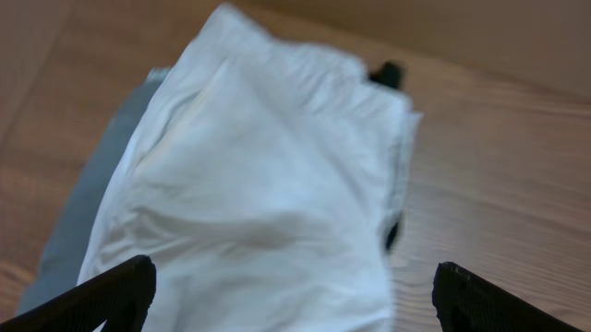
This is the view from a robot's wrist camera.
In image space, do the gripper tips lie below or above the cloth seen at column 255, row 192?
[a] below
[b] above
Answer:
[a]
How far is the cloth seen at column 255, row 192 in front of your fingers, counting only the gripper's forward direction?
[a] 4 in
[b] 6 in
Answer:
[b]
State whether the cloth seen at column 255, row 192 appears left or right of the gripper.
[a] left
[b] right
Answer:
[a]
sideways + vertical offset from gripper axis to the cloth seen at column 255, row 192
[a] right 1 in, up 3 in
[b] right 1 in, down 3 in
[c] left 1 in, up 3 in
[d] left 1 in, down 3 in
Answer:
[d]
